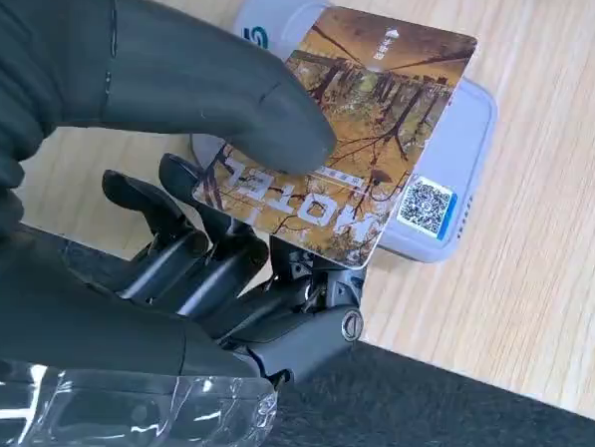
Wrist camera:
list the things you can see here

black robot hand, printed card, light grey device, wooden surface

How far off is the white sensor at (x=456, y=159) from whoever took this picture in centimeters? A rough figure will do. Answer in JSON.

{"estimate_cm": 19}

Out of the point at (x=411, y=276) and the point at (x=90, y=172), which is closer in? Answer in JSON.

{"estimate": "point at (x=90, y=172)"}

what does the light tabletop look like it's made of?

wood, or a wood-look laminate

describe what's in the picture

A black robotic hand holds a printed card over a light-coloured rounded device on a pale wood-grain surface.

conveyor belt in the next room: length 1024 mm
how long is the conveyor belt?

1024 mm

